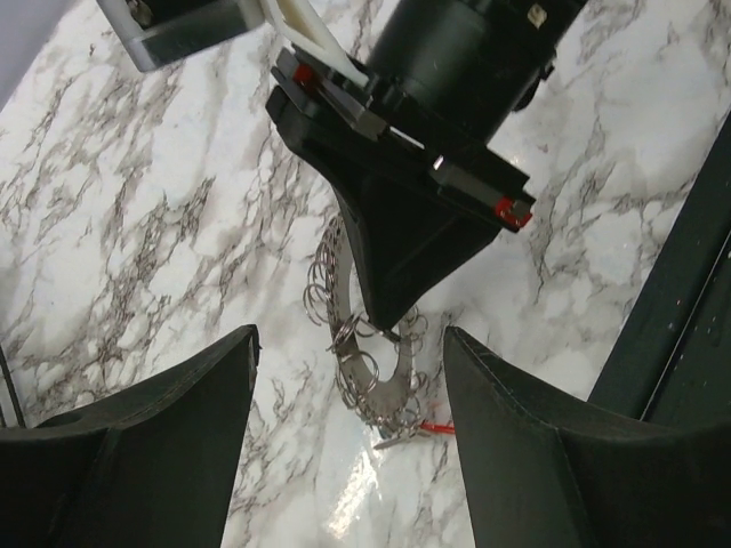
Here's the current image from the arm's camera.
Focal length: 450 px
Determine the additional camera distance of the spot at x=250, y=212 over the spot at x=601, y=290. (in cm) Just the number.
9.0
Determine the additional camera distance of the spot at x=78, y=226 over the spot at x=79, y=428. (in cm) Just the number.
40.1
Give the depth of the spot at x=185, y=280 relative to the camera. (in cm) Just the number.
41.8
